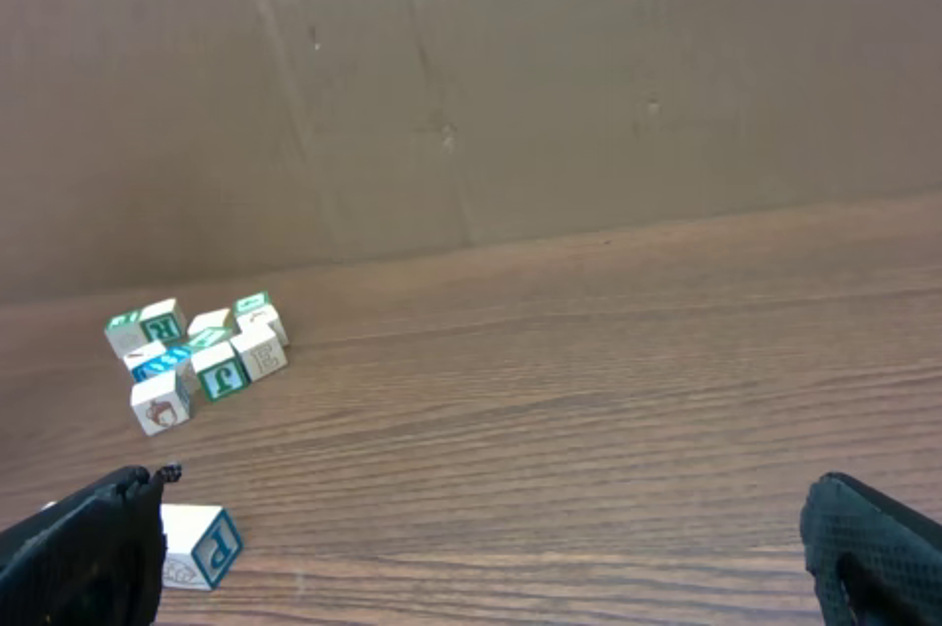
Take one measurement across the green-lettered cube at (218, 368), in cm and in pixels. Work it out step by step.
Actual span ≈ 3.8 cm
Opposite edges: (209, 347), (229, 392)
Apparent span = √((229 - 209)² + (392 - 347)²) = 49 px
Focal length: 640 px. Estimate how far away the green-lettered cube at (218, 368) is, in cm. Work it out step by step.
Depth = focal length · actual span / apparent span = 640 · 3.8 / 49 = 49.6 cm
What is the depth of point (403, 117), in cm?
60.9
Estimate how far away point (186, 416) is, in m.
0.468
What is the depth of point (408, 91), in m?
0.596
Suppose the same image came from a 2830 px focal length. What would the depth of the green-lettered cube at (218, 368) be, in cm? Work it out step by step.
Depth = focal length · actual span / apparent span = 2830 · 3.8 / 49 = 219.5 cm
